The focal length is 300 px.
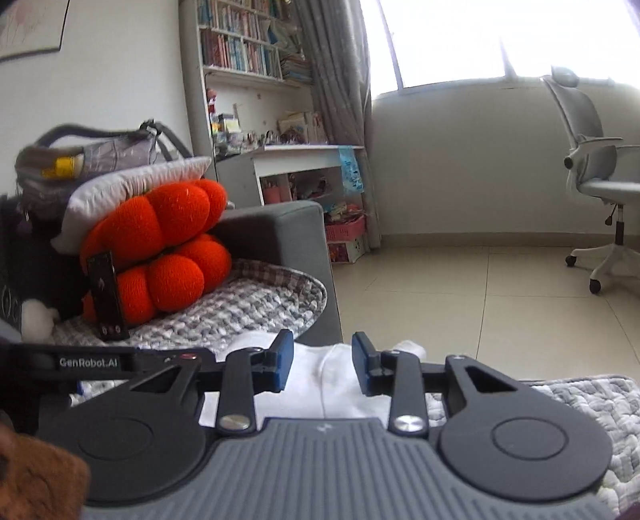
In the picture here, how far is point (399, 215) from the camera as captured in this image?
2.015 metres

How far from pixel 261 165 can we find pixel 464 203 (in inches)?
51.76

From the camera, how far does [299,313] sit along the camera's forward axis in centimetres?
55.8

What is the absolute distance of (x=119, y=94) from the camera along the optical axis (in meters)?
0.906

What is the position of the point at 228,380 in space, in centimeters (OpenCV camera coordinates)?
(-2.6, 3.2, 7.6)

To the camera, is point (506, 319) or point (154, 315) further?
point (506, 319)

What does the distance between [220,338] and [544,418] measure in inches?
18.05

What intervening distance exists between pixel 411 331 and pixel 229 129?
1.235 metres

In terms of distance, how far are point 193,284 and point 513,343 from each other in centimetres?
94.7

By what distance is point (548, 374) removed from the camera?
62.3 cm

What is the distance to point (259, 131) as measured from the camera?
1.735 m

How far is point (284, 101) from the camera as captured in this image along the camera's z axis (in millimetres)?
1887

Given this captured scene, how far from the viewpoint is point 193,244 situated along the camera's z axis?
0.597 metres

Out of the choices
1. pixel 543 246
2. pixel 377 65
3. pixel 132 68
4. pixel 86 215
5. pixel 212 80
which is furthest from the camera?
pixel 377 65

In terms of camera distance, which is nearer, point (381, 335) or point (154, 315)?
point (154, 315)

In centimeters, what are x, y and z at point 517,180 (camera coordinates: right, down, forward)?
(122.7, -52.8, 150.9)

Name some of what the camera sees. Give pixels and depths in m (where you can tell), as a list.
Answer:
- orange cushion [175, 283]: 0.493 m
- blanket [561, 397]
- bunched white garment [331, 379]

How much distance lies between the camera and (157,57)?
3.343 feet
